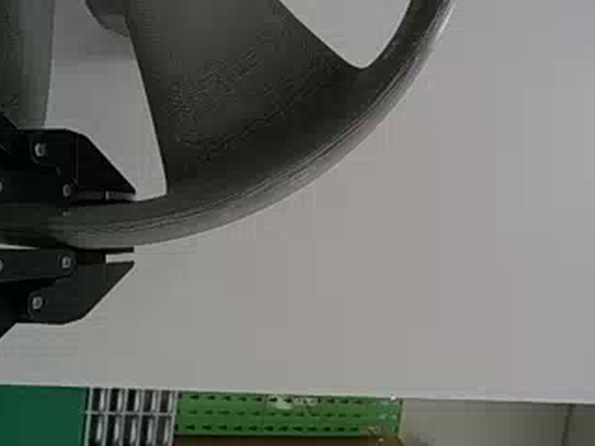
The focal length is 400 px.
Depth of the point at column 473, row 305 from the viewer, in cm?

38.8 centimeters, roughly.

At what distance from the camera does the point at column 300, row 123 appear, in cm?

It's about 14.4 centimeters away.

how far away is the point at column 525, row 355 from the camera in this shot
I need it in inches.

Looks like 16.0 inches.

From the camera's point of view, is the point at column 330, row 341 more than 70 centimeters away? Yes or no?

no

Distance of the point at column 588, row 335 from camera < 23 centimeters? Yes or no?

no

